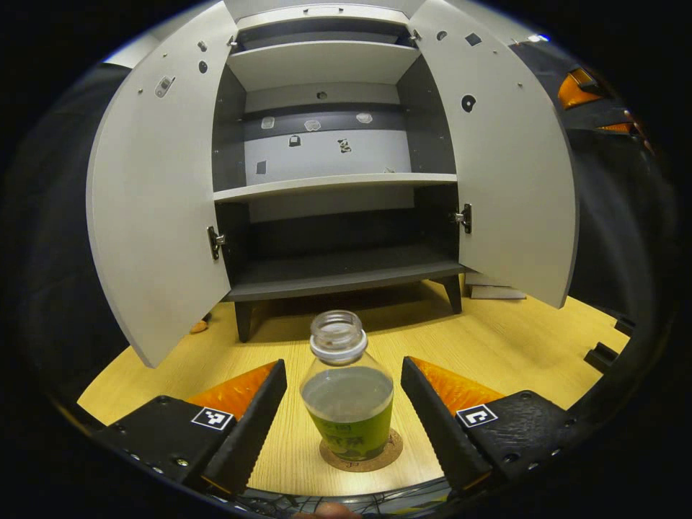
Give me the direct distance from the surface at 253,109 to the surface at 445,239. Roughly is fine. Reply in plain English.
A straight line from the surface at 253,109 to the surface at 445,239 would be 70 cm long.
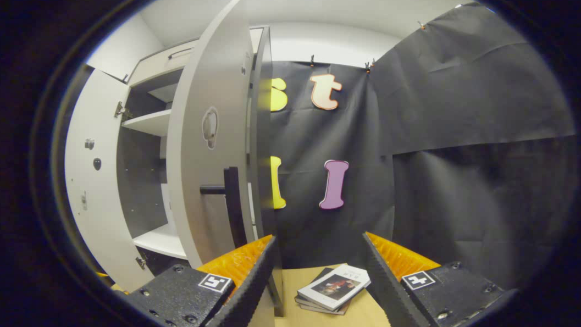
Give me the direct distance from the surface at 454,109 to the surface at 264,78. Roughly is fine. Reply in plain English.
A straight line from the surface at 454,109 to the surface at 264,78 would be 61 cm long.
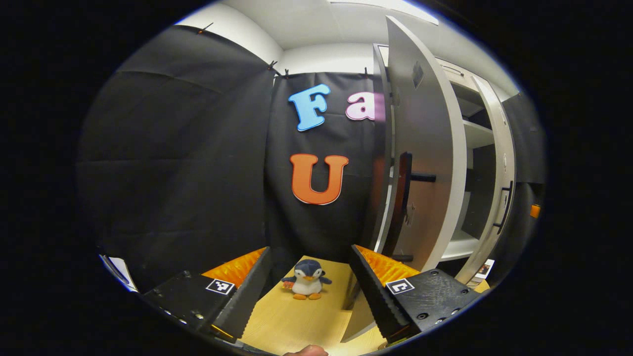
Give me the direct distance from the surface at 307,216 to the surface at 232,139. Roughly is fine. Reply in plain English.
A straight line from the surface at 307,216 to the surface at 232,139 would be 62 cm long.
